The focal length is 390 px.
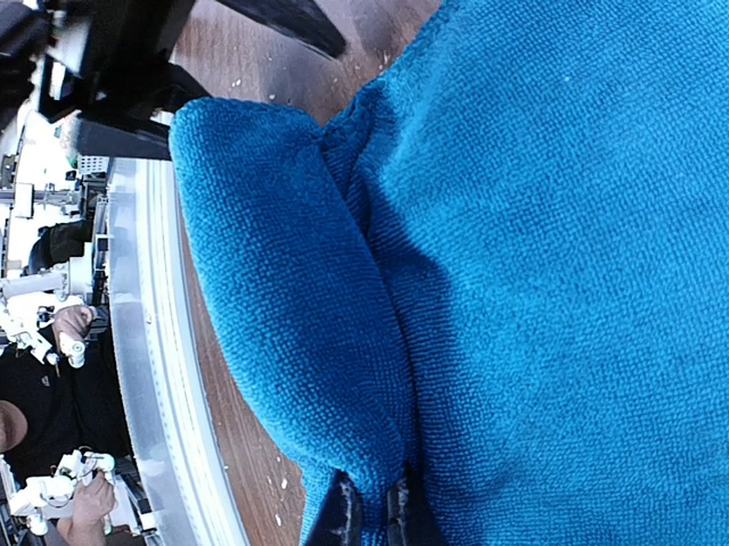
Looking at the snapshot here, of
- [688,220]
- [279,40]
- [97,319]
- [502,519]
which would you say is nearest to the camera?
[688,220]

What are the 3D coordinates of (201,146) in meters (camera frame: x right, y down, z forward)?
(-0.042, -0.031, 0.086)

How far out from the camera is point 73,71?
0.092 meters

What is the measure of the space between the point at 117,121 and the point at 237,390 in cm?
15.0

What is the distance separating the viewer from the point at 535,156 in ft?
0.229

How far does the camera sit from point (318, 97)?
140mm

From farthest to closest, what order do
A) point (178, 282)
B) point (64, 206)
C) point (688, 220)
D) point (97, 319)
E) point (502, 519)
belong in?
1. point (64, 206)
2. point (97, 319)
3. point (178, 282)
4. point (502, 519)
5. point (688, 220)

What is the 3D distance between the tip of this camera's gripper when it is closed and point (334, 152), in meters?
0.089

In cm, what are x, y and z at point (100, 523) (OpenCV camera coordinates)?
(-65.0, 61.2, 63.3)

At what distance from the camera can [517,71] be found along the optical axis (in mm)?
69

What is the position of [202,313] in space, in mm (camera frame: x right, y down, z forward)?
(-111, 28, 238)

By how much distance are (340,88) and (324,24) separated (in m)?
0.027

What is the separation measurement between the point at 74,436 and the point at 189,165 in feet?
3.812

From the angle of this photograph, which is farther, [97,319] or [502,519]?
[97,319]

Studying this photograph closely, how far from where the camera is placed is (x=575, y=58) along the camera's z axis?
0.200 ft

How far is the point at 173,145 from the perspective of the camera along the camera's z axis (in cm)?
9.0

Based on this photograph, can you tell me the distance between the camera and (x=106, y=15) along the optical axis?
84 millimetres

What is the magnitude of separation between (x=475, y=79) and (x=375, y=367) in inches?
2.67

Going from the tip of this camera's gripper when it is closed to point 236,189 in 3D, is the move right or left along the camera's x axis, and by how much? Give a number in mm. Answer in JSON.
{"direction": "left", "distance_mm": 32}

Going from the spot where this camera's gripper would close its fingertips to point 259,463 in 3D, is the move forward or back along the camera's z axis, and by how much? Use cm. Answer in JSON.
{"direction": "forward", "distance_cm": 9.5}

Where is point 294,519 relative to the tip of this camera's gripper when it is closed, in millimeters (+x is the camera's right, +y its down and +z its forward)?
(-40, 71, 73)

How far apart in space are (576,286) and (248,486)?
21.8cm

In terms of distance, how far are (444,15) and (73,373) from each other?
1.202 meters

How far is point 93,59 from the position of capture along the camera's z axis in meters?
0.095

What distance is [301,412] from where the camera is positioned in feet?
0.248

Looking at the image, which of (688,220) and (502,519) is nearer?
(688,220)

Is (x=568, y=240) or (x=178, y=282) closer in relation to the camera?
(x=568, y=240)
